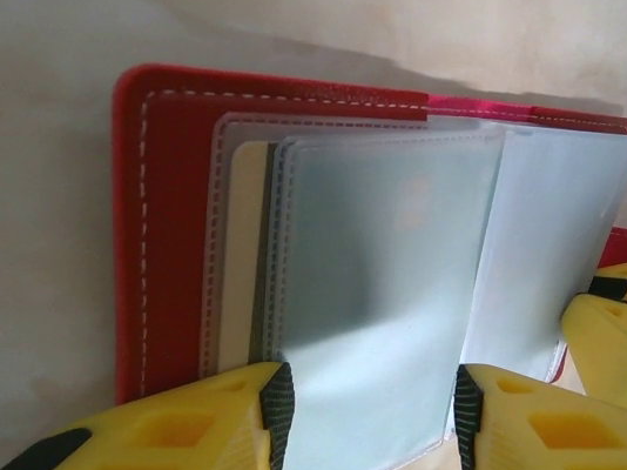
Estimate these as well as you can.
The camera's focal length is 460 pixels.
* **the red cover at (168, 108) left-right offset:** left by 0.03 m
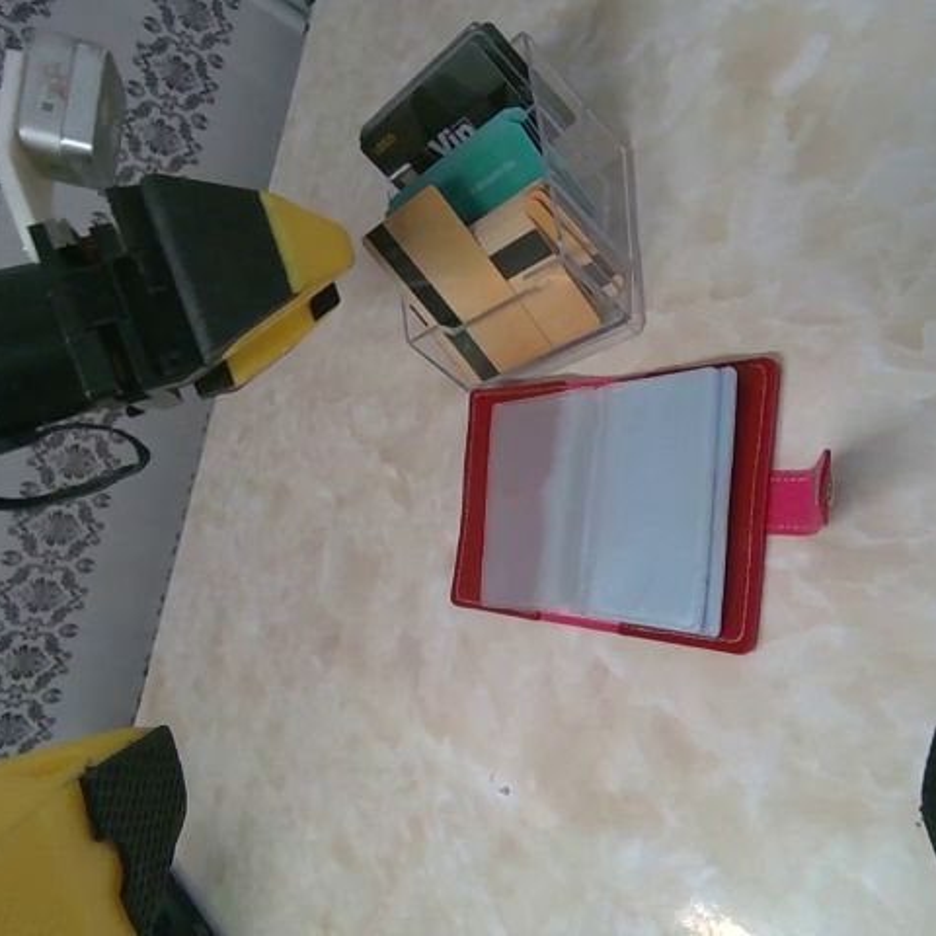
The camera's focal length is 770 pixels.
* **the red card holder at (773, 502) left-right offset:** right by 0.08 m
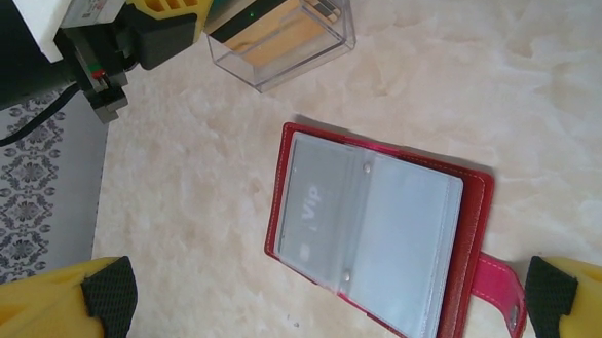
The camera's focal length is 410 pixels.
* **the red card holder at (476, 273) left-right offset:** right by 0.07 m
